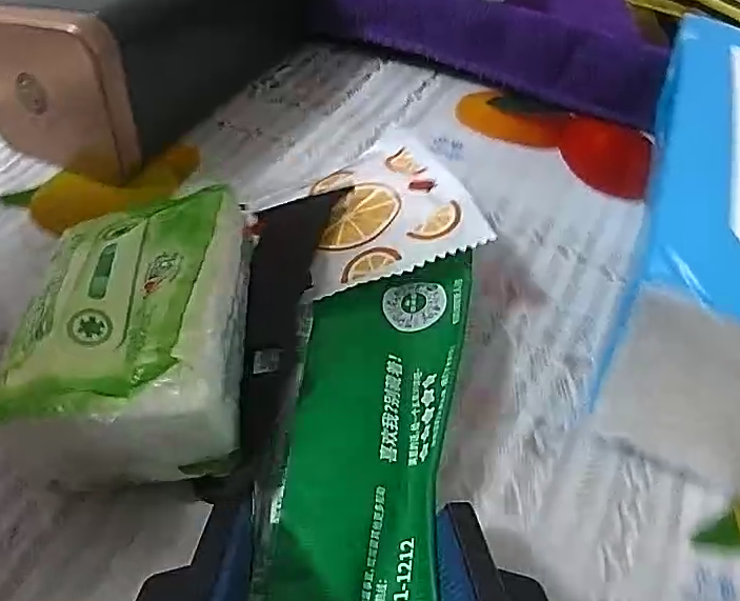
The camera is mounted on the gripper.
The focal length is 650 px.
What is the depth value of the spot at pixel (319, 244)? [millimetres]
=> 166
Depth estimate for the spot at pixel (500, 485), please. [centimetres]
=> 14.2
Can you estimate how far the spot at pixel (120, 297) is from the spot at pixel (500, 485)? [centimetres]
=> 9.6
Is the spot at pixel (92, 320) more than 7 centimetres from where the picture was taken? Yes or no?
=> Yes
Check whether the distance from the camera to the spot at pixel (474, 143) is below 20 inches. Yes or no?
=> Yes
